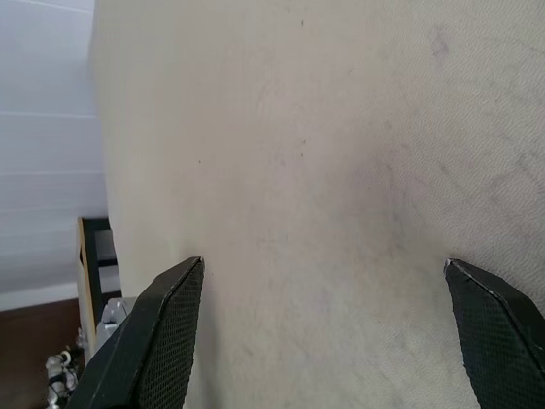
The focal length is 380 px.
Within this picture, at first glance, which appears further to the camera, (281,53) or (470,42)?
(281,53)

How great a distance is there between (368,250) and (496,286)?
5.2 cm

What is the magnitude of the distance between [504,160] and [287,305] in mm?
115

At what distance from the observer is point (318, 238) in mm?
153

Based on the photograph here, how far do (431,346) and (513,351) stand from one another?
43mm

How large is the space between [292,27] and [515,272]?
128 millimetres

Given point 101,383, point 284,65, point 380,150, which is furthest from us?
point 284,65

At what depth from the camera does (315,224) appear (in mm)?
155

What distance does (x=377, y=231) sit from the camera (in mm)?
125

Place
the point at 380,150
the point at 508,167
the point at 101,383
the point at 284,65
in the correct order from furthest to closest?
the point at 284,65 → the point at 380,150 → the point at 508,167 → the point at 101,383

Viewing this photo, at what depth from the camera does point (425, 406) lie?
0.112 meters

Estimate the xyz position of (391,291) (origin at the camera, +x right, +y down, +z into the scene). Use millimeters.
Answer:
(38, 28, 121)

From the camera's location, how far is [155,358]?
6.8cm

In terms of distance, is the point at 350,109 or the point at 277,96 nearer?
the point at 350,109

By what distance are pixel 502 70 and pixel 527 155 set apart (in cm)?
2.2

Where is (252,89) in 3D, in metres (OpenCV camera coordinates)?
(-0.010, -0.058, 0.197)

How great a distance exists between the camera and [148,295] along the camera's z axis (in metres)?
0.081

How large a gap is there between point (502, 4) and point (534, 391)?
8.6 cm

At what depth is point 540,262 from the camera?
0.282 feet

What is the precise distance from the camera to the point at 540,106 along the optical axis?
0.279 ft

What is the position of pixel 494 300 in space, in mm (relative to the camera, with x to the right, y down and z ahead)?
(45, 20, 76)

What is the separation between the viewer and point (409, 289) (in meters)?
0.115

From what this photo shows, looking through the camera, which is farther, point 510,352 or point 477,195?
point 477,195
